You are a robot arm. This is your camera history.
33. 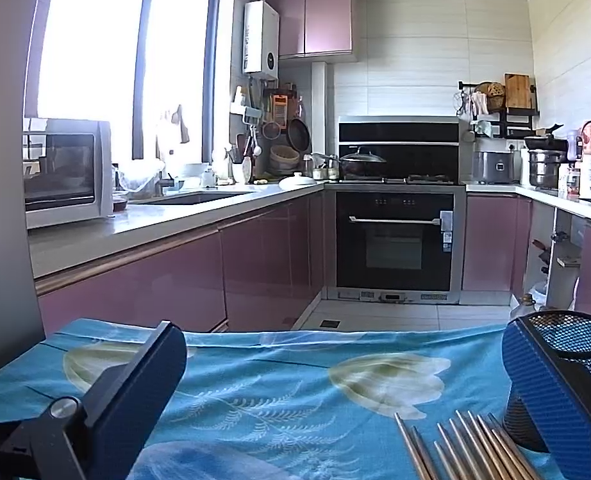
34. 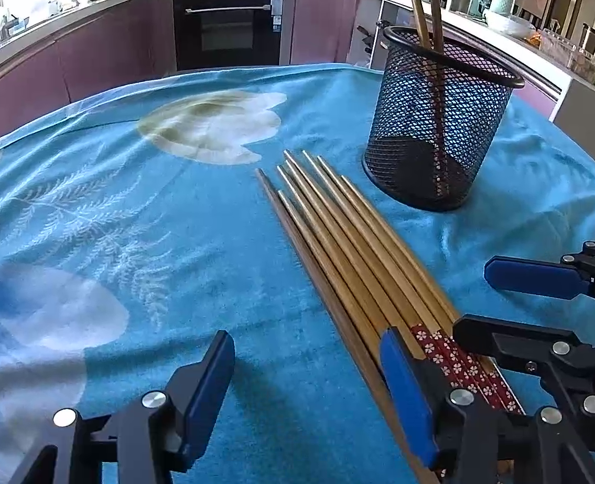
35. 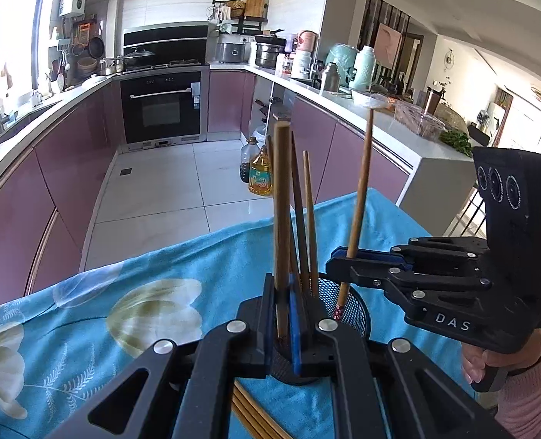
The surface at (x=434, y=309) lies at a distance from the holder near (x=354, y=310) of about 10.4cm.
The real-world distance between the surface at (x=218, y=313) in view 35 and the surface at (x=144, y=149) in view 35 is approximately 230.8cm.
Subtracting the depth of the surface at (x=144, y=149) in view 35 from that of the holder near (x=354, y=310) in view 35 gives -187.4cm.
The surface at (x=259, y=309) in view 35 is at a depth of 9.1cm.
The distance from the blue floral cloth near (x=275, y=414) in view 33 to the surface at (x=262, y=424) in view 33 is 1.8cm.
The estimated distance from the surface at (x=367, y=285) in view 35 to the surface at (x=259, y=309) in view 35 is 8.4cm.
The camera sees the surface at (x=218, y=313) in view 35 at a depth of 26.5cm.
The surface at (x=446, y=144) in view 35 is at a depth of 75.5cm.
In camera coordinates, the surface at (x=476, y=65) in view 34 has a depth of 17.6cm.
